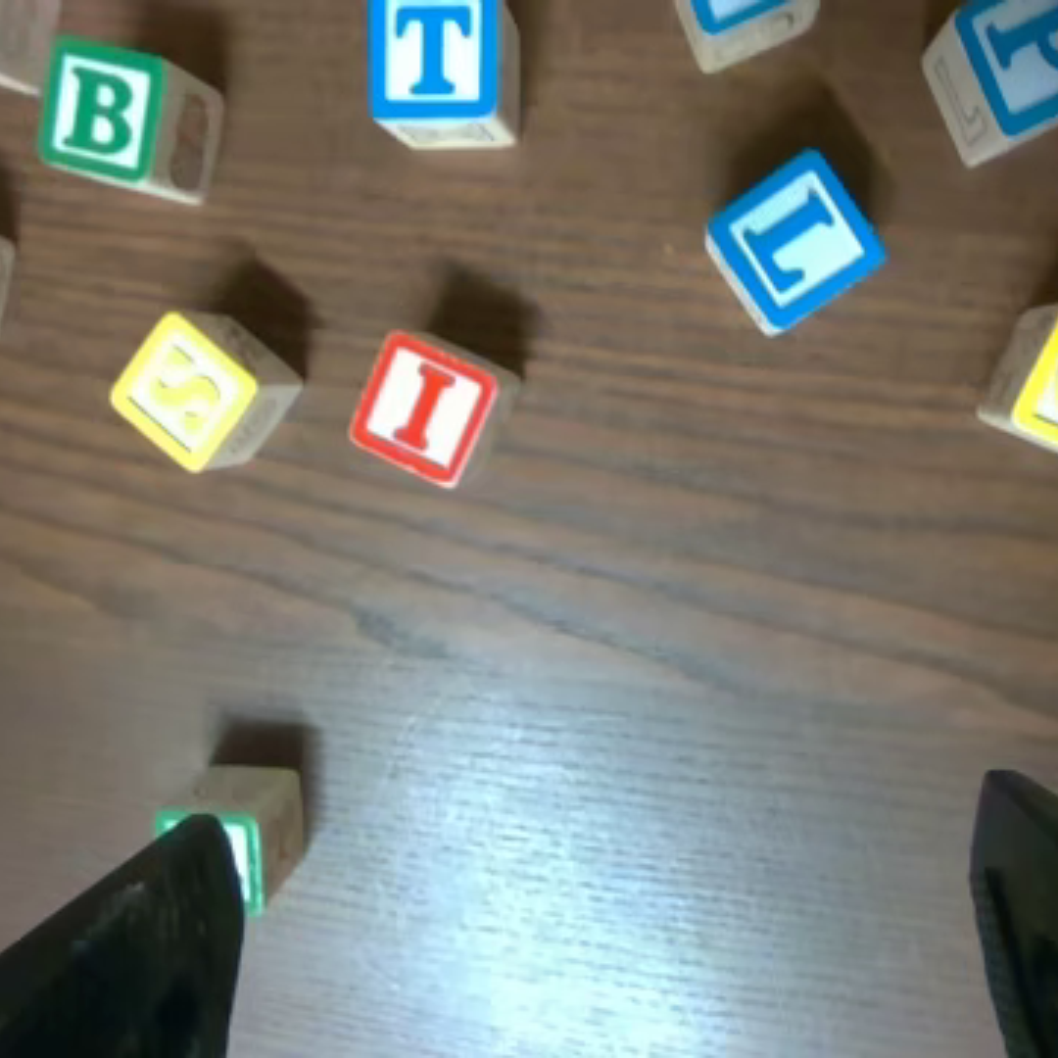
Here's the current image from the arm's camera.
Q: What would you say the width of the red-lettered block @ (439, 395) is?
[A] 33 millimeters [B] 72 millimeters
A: A
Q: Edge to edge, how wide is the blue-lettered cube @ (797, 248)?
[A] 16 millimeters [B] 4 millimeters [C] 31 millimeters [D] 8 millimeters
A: C
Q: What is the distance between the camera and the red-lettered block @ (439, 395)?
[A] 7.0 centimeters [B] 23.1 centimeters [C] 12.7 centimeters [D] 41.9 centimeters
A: B
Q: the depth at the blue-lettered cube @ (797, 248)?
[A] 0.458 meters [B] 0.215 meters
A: B
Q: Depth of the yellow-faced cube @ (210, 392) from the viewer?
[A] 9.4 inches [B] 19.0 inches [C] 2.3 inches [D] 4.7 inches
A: A
